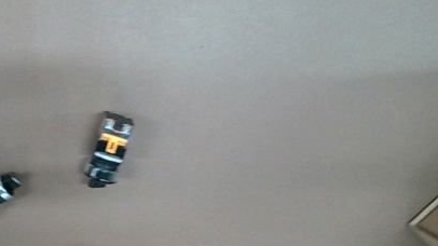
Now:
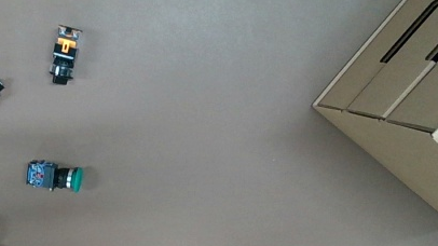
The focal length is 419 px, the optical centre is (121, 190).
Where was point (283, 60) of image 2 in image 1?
[382, 168]
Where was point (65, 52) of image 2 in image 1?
[111, 152]
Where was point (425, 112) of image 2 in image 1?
out of view
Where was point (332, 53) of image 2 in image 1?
out of view
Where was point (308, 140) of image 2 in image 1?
out of view
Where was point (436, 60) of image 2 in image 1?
out of view
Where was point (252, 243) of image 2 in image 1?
out of view
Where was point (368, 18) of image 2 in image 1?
out of view
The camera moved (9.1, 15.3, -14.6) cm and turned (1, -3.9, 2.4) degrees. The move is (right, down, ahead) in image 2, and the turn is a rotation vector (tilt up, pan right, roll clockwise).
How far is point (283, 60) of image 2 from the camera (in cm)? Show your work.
Same point in image 1: (382, 168)
Lens distortion: small
Without the rotation = (382, 168) rotated by (-1, 3.9, -2.4) degrees = (422, 162)
Parallax in x = 422 - 283 = 139 px
Pixels from centre = 422 - 121 = 301 px
Depth = (focal length * move right - pixels from centre * move ahead) / parallax = (419 * 9.1 - 301 * (-14.6)) / 139 = (3812.9 - (-4394.6)) / 139 = 8207.5 / 139 = 59.0 cm
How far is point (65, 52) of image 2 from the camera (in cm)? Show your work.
Same point in image 1: (111, 152)
Lens distortion: small
Without the rotation = (111, 152) rotated by (-1, 3.9, -2.4) degrees = (138, 159)
Parallax in y = 159 - 52 = 107 px
Pixels from centre = 159 - 190 = -31 px
Depth = (focal length * move down - pixels from centre * move ahead) / parallax = (419 * 15.3 - (-31) * (-14.6)) / 107 = (6410.7 - 452.6) / 107 = 5958.1 / 107 = 55.7 cm
